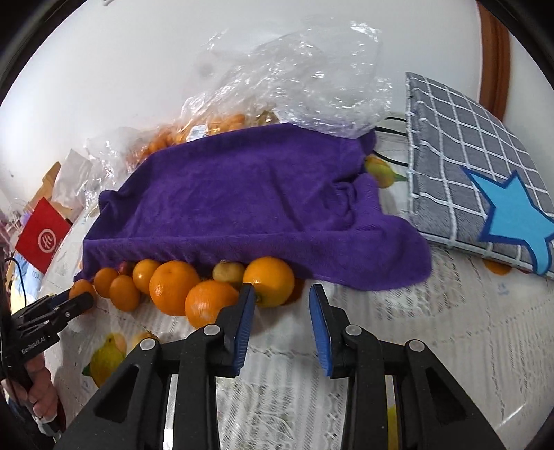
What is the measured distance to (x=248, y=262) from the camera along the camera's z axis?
149 millimetres

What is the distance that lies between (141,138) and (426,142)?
0.513 metres

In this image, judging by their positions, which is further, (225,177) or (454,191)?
(225,177)

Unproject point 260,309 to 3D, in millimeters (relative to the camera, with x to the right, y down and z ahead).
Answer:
(-15, 52, 143)

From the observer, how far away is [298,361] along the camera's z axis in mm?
115

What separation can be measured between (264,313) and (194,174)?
233 mm

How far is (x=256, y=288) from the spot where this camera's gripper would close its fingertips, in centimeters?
1.7

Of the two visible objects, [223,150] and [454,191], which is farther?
[223,150]

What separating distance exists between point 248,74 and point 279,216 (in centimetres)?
32.0

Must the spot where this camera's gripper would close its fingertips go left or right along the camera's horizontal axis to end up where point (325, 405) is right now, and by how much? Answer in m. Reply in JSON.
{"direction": "right", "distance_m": 0.025}

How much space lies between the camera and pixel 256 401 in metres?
0.101

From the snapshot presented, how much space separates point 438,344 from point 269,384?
112mm

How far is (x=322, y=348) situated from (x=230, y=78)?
45.2 centimetres

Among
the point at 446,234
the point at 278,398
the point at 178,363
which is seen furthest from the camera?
the point at 446,234

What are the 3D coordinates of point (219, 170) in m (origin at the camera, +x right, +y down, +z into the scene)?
(-0.084, -0.088, 0.274)

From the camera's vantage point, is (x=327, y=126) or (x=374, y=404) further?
(x=327, y=126)

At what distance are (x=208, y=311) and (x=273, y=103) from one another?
0.317m

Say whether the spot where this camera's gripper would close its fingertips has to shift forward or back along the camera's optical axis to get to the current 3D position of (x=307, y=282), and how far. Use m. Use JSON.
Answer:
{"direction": "forward", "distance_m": 0.022}

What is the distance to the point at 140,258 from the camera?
166 mm

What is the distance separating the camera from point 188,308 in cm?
11.8

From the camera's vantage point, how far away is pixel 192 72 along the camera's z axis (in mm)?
335

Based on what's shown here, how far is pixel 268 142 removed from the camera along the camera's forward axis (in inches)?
10.88

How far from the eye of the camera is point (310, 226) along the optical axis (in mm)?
175

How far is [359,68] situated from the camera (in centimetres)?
19.1

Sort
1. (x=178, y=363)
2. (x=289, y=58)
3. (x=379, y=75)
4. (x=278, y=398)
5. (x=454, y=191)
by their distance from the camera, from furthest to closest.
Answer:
(x=289, y=58) > (x=379, y=75) > (x=454, y=191) > (x=278, y=398) > (x=178, y=363)

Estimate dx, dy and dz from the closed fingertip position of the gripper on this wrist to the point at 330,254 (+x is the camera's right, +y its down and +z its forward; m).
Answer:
(0.029, -0.025, 0.001)

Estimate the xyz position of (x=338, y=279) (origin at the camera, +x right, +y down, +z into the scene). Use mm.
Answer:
(39, 30, 140)
